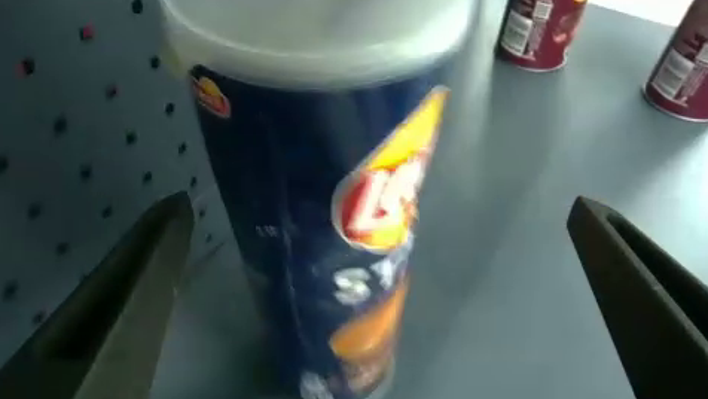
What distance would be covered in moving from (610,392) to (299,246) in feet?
0.682

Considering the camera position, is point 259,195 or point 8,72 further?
point 8,72

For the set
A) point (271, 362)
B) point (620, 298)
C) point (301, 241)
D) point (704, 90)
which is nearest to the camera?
point (620, 298)

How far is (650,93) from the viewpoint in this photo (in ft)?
1.402

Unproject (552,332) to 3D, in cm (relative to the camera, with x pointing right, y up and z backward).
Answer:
(11.3, -7.6, -27.5)

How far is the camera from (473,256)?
31.2 centimetres

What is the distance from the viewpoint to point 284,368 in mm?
215

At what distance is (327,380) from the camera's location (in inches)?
8.26

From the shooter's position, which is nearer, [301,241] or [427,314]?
[301,241]

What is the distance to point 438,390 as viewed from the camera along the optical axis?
25.3 centimetres

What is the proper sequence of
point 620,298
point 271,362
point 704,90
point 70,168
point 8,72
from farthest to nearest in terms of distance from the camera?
1. point 704,90
2. point 271,362
3. point 70,168
4. point 8,72
5. point 620,298

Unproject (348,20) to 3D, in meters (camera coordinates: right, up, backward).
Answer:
(-0.001, 0.035, -0.099)

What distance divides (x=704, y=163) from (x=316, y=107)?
1.274ft

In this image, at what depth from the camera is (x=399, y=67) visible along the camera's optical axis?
99 mm

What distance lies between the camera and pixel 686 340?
84mm

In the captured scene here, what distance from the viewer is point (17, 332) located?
20.9 centimetres

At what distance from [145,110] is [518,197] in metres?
0.250

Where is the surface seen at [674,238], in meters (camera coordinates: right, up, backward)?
(0.212, -0.026, -0.323)

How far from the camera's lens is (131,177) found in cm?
22.7

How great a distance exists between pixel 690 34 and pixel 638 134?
0.264ft

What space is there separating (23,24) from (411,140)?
0.466 feet

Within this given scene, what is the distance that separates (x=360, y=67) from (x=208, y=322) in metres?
0.223

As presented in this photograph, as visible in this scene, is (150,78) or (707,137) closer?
(150,78)
